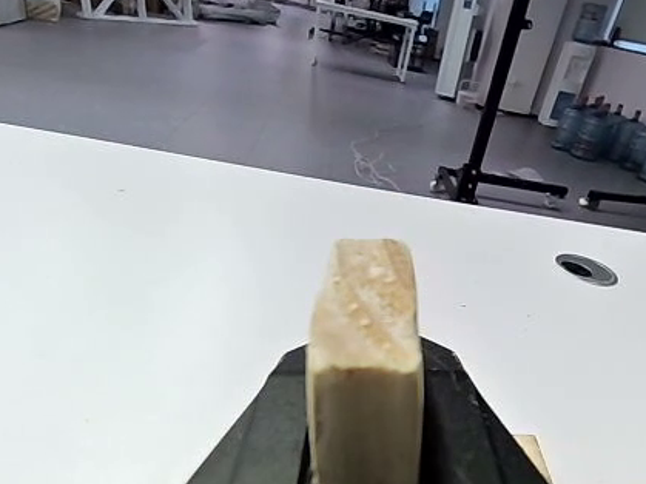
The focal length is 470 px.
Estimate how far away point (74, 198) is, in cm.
37.8
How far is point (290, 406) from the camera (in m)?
0.070
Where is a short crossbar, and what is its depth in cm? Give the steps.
Pixel: (366, 355)
Edge pixels: (309, 442), (421, 442)
Size in the image = 421 - 309 = 112 px
Real size ≈ 1.4 cm
Depth = focal length · real size / size in the image = 470 · 1.4 / 112 = 5.9 cm
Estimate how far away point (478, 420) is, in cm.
6.8
